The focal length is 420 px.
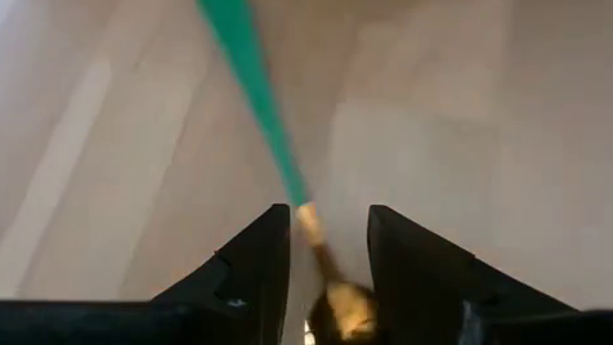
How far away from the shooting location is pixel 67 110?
0.145 metres

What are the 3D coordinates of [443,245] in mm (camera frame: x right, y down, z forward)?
(26, 14, 82)

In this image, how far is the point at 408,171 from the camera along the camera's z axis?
129 mm

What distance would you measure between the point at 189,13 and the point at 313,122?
67mm

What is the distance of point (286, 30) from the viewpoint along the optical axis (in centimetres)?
14.9

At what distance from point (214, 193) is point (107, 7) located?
9.3 cm

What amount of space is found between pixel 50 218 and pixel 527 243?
14.7 centimetres

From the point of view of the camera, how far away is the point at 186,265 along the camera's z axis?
12.5 centimetres

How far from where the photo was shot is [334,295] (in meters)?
0.114

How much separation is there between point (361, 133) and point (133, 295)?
86 mm

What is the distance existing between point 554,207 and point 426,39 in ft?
0.216

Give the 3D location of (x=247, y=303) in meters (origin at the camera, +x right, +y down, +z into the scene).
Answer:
(-0.009, 0.019, 0.061)

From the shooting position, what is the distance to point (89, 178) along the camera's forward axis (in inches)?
5.37

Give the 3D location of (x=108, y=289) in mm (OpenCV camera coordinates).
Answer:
(-61, 36, 125)

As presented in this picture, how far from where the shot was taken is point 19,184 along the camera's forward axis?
13.8 cm

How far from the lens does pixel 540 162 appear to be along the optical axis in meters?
0.127

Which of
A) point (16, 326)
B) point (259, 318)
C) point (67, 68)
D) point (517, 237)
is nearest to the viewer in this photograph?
point (16, 326)

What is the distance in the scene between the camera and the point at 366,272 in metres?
0.121

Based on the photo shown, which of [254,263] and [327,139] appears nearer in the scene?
[254,263]

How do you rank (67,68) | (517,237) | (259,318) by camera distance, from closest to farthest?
(259,318) < (517,237) < (67,68)

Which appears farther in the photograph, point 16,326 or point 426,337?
point 426,337

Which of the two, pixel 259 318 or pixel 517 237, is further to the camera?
pixel 517 237

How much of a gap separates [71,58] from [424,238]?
14.4 centimetres
